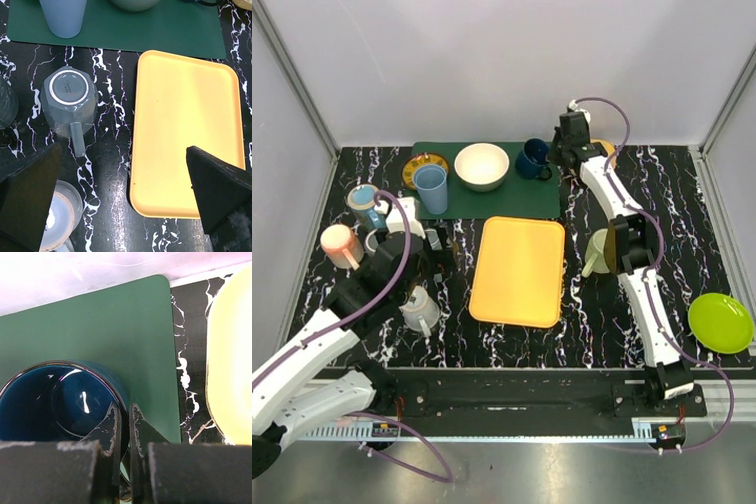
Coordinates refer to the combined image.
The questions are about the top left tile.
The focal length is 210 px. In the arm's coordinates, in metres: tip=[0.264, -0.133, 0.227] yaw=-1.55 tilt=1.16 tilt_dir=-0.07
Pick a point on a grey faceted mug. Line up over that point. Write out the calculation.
Grey faceted mug: pixel (68, 95)
Going straight down, the gripper lands at: (96, 169)
Offset right in the picture ~ -0.048 m
Offset up in the picture ~ 0.080 m
Picture right, in the arm's axes = (cos(yaw), sin(yaw)) = (cos(-1.55), sin(-1.55)) = (0.021, -1.000)
Picture up, in the arm's axes = (-sin(yaw), cos(yaw)) = (1.000, 0.021)
Move = offset right * picture right + offset up * picture up = -0.048 * (0.021, -1.000) + 0.080 * (1.000, 0.021) = (0.079, 0.050) m
Goal = tip + move = (0.264, -0.133) + (0.079, 0.050) = (0.343, -0.083) m
Length of the move = sqrt(0.079**2 + 0.050**2) = 0.093 m
Lined up before the move (within 0.02 m)? 0.093 >= 0.02, so no
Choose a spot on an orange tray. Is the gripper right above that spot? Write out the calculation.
Orange tray: pixel (187, 126)
Going straight down, the gripper lands at: (96, 169)
Offset right in the picture ~ 0.168 m
Offset up in the picture ~ 0.087 m
Picture right, in the arm's axes = (cos(yaw), sin(yaw)) = (cos(-1.55), sin(-1.55)) = (0.021, -1.000)
Picture up, in the arm's axes = (-sin(yaw), cos(yaw)) = (1.000, 0.021)
Move = offset right * picture right + offset up * picture up = 0.168 * (0.021, -1.000) + 0.087 * (1.000, 0.021) = (0.091, -0.166) m
Goal = tip + move = (0.264, -0.133) + (0.091, -0.166) = (0.355, -0.299) m
Length of the move = sqrt(0.091**2 + (-0.166)**2) = 0.189 m
Lined up (within 0.02 m)? 0.189 >= 0.02, so no
